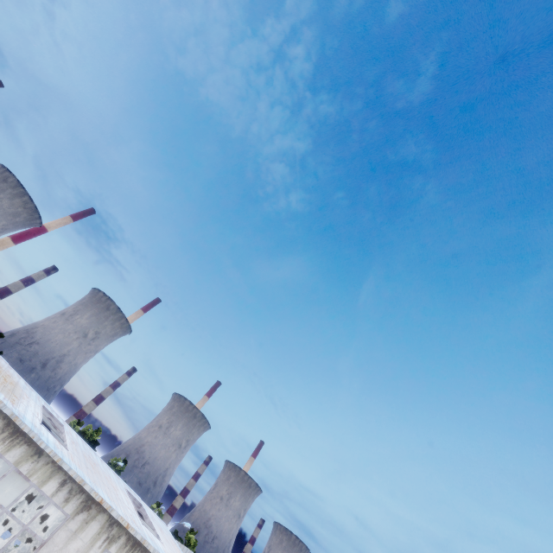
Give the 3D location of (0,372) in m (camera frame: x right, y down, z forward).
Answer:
(-14.23, 4.97, 14.25)

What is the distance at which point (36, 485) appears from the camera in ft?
38.4

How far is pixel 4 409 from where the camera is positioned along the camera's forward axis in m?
11.2

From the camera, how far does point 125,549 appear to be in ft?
43.8

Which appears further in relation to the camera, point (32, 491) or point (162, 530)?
point (32, 491)

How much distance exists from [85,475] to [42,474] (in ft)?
6.06

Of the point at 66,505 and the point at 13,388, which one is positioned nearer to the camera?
the point at 66,505

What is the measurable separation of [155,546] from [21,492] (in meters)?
16.9

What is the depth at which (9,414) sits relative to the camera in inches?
444

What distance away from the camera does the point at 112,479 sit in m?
17.6

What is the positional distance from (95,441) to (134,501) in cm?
3657

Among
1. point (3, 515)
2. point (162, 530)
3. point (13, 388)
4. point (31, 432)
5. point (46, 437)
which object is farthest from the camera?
point (3, 515)

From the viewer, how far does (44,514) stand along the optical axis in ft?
75.3

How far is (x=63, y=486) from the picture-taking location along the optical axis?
12.3m

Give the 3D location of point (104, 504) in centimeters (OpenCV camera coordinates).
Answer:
(-798, 1054, 1280)

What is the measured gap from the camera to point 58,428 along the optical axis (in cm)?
1702

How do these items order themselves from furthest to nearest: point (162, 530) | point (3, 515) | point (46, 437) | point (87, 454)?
1. point (3, 515)
2. point (162, 530)
3. point (87, 454)
4. point (46, 437)

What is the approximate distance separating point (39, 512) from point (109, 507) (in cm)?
266

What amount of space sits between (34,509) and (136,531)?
677 inches

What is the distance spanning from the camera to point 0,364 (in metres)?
15.6

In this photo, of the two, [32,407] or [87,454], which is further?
[87,454]

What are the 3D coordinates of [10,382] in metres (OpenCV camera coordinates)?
(-13.99, 5.57, 14.56)

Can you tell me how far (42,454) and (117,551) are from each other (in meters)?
6.04
